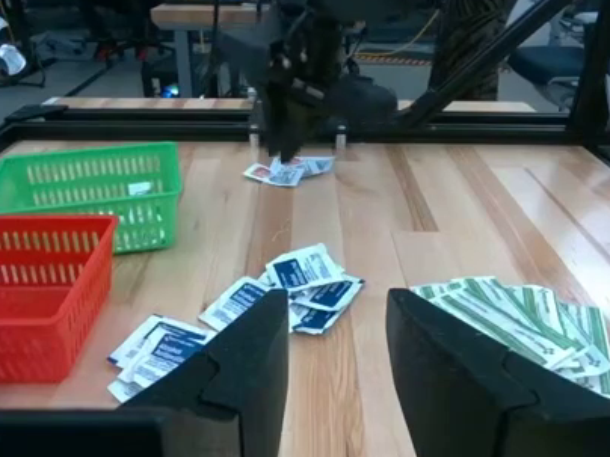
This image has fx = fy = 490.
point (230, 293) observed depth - 35.1 cm.
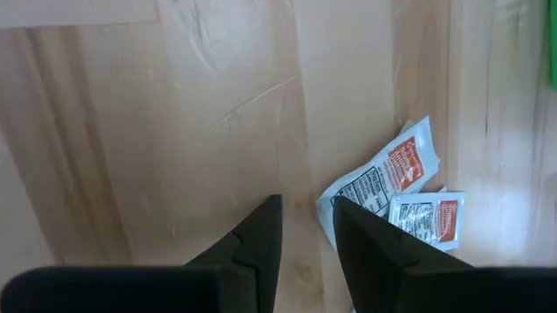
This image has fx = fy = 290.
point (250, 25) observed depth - 9.5 cm.
